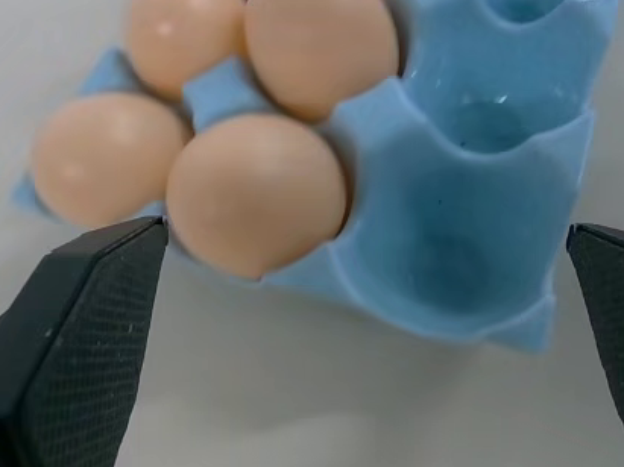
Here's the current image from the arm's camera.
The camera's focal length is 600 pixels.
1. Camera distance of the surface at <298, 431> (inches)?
~5.4 in
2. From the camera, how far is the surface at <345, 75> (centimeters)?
~14.8 cm
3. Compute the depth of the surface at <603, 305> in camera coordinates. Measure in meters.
~0.092 m
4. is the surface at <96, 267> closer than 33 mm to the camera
nope
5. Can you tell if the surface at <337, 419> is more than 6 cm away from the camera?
yep
